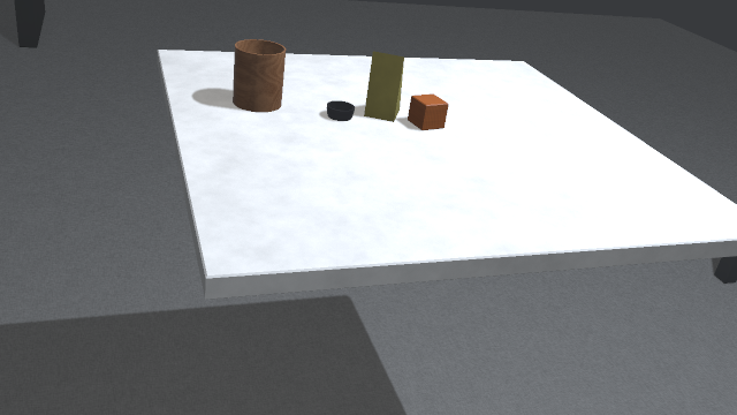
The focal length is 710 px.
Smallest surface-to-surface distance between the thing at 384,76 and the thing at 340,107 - 1.9 centimeters
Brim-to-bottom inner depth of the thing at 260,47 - 8.8 centimeters
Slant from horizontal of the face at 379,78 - 90°
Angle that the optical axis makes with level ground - 28°
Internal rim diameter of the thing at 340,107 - 4.0 centimeters
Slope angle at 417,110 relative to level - 90°
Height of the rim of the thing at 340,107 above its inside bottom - 1.4 centimeters
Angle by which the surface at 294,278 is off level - 89°
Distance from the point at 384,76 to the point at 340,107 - 9.1 centimeters
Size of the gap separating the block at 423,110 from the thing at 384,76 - 2.0 centimeters
